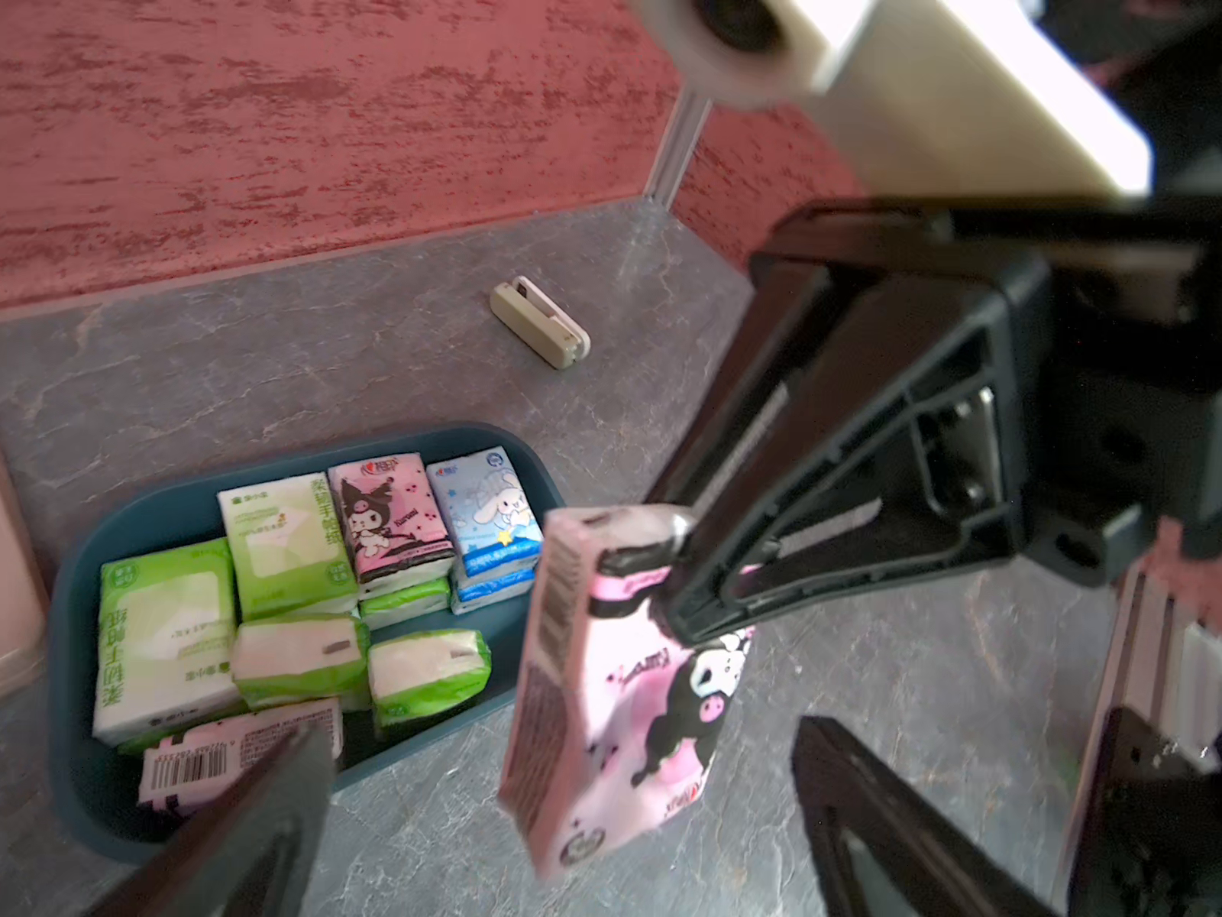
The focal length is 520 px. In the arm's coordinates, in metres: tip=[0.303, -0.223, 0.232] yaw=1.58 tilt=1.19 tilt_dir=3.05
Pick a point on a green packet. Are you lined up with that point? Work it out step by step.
Green packet: pixel (434, 666)
Going straight down, the gripper lands at: (536, 774)
Gap right in the image: about -0.022 m
Gap up in the image: about 0.061 m
Image right, in the arm's axes = (cos(yaw), sin(yaw)) = (cos(1.58), sin(1.58)) = (-0.009, 1.000)
Image up, in the arm's axes = (-sin(yaw), cos(yaw)) = (-1.000, -0.009)
Move = gap right * image right + gap up * image up = -0.022 * (-0.009, 1.000) + 0.061 * (-1.000, -0.009) = (-0.061, -0.023) m
Goal = tip + move = (0.303, -0.223) + (-0.061, -0.023) = (0.242, -0.246) m
Distance to move = sqrt((-0.061)^2 + (-0.023)^2) = 0.065 m
Lined up (within 0.02 m)? 0.065 >= 0.02, so no
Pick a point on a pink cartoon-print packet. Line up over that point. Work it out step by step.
Pink cartoon-print packet: pixel (622, 695)
Going straight down, the gripper lands at: (536, 774)
Gap right in the image: about 0.014 m
Gap up in the image: about 0.011 m
Image right, in the arm's axes = (cos(yaw), sin(yaw)) = (cos(1.58), sin(1.58)) = (-0.009, 1.000)
Image up, in the arm's axes = (-sin(yaw), cos(yaw)) = (-1.000, -0.009)
Move = gap right * image right + gap up * image up = 0.014 * (-0.009, 1.000) + 0.011 * (-1.000, -0.009) = (-0.011, 0.014) m
Goal = tip + move = (0.303, -0.223) + (-0.011, 0.014) = (0.292, -0.209) m
Distance to move = sqrt((-0.011)^2 + 0.014^2) = 0.018 m
Lined up before moving (within 0.02 m)? 0.018 < 0.02, so yes
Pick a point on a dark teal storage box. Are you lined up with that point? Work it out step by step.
Dark teal storage box: pixel (174, 517)
Going straight down, the gripper lands at: (536, 774)
Gap right in the image: about -0.167 m
Gap up in the image: about 0.131 m
Image right, in the arm's axes = (cos(yaw), sin(yaw)) = (cos(1.58), sin(1.58)) = (-0.009, 1.000)
Image up, in the arm's axes = (-sin(yaw), cos(yaw)) = (-1.000, -0.009)
Move = gap right * image right + gap up * image up = -0.167 * (-0.009, 1.000) + 0.131 * (-1.000, -0.009) = (-0.129, -0.168) m
Goal = tip + move = (0.303, -0.223) + (-0.129, -0.168) = (0.174, -0.391) m
Distance to move = sqrt((-0.129)^2 + (-0.168)^2) = 0.212 m
Lined up (within 0.02 m)? 0.212 >= 0.02, so no
